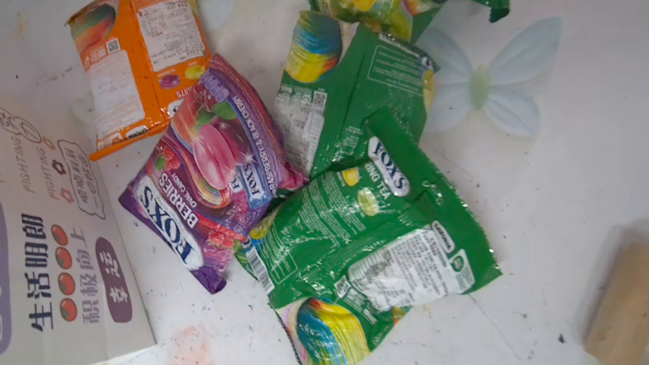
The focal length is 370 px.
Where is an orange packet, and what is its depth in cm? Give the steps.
Pixel: (139, 58)
Edge pixels: (86, 76), (207, 47)
Apparent span = sqrt((207 - 86)**2 + (76 - 47)**2) = 124 px
True span ~ 11.4 cm
Distance = focal length * true span / apparent span = 370 * 11.4 / 124 = 34.0 cm
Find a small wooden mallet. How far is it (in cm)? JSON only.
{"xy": [636, 303], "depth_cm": 23.1}
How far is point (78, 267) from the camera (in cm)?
27.6
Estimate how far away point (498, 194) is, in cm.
28.0
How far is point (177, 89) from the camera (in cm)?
32.9
